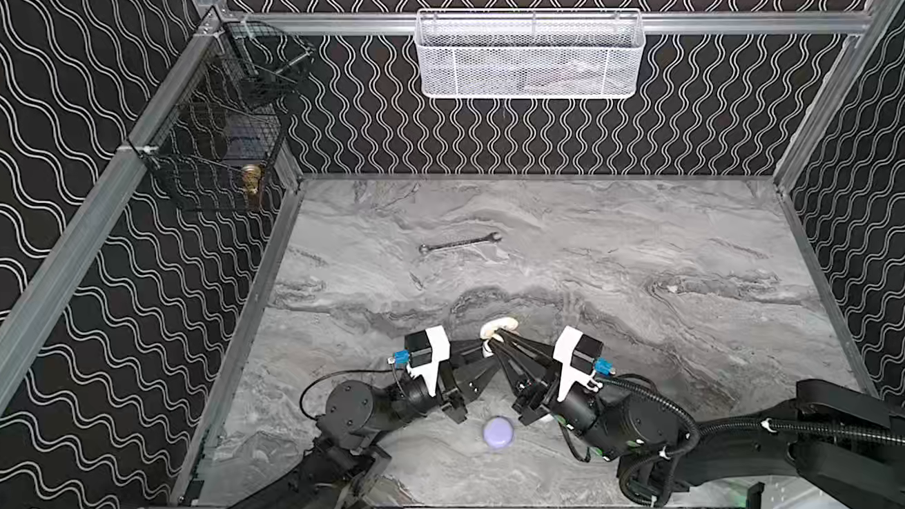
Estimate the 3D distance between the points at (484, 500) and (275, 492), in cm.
35.7
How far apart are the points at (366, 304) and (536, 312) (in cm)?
33.3
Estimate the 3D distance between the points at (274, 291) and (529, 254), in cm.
52.3
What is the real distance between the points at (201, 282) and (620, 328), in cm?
77.2
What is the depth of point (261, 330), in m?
0.988
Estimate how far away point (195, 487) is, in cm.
83.0
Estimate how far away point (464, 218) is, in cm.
115.4
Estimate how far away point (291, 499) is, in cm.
54.6
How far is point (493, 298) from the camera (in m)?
1.023
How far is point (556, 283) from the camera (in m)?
1.048
